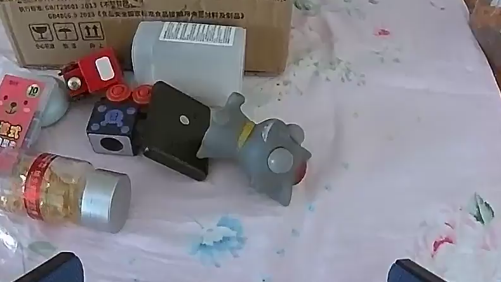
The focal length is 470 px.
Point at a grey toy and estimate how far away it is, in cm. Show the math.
Position in the image: (268, 148)
Endpoints: (210, 121), (304, 172)
Apparent span = sqrt((304 - 210)^2 + (172 - 121)^2) = 107 px
Actual span ≈ 7.2 cm
Distance = focal length * actual span / apparent span = 470 * 7.2 / 107 = 31.6 cm
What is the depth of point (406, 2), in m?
0.488
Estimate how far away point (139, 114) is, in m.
0.343
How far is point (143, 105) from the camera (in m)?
0.346
